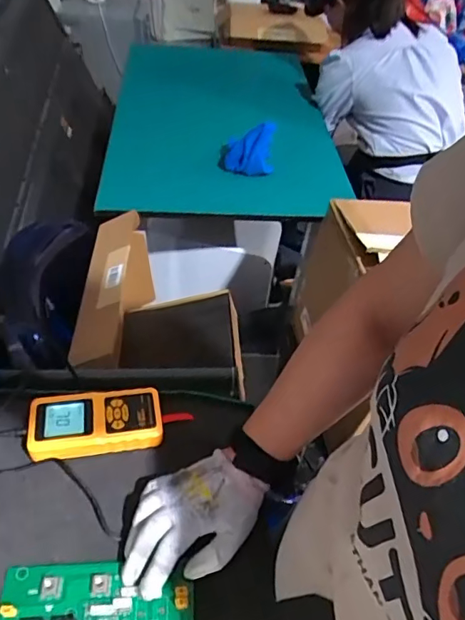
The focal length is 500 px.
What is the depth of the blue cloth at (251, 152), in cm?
114.4
